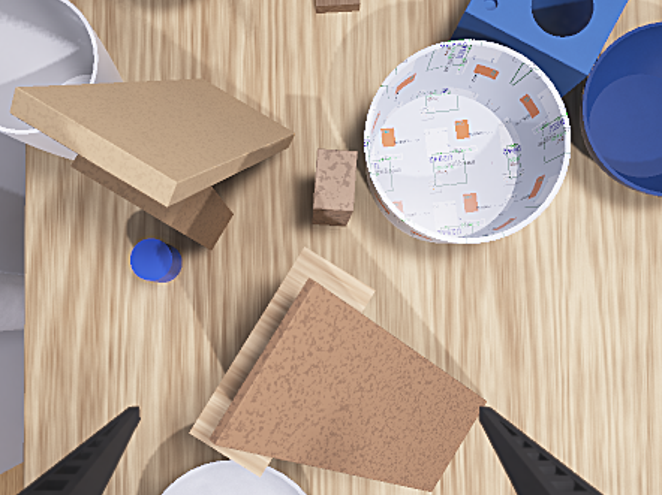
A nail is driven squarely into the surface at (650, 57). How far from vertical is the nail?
54 degrees
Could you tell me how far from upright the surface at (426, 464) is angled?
40 degrees
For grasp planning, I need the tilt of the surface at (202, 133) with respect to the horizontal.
62 degrees
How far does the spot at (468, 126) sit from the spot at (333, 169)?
138 millimetres
